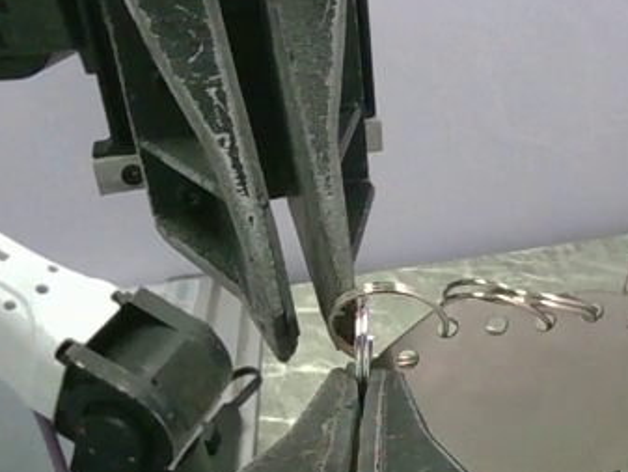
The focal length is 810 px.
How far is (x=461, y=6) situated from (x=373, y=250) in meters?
0.23

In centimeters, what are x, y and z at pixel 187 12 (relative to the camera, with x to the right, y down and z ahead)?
(-2.5, -4.5, 17.2)

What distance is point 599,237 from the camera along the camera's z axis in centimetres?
73.9

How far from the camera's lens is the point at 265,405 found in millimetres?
598

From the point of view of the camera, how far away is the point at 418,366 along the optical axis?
0.487 ft

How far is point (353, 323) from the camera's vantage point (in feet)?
0.52

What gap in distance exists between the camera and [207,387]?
434 millimetres

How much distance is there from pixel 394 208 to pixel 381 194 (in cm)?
1.8

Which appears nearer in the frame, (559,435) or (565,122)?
(559,435)

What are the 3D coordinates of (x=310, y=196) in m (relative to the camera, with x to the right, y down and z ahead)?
(0.000, -0.008, 0.165)

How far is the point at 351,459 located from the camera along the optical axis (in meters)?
0.10

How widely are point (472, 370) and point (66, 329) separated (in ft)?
1.02

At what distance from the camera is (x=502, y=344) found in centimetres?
14.9

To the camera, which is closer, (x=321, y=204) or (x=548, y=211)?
(x=321, y=204)

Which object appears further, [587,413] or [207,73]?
[207,73]

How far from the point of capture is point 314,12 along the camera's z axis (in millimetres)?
174

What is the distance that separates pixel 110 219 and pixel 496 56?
1.185ft
